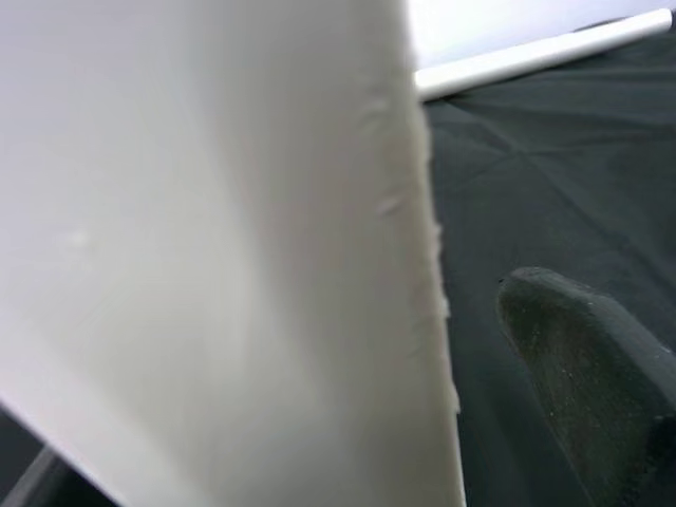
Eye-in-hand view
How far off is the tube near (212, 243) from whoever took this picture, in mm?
69 millimetres
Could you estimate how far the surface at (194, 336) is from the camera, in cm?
6.2 centimetres
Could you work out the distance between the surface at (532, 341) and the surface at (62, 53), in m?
0.097 metres
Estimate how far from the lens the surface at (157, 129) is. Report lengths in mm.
73 millimetres
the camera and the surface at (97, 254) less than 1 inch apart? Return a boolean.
false
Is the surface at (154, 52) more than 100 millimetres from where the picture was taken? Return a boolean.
false
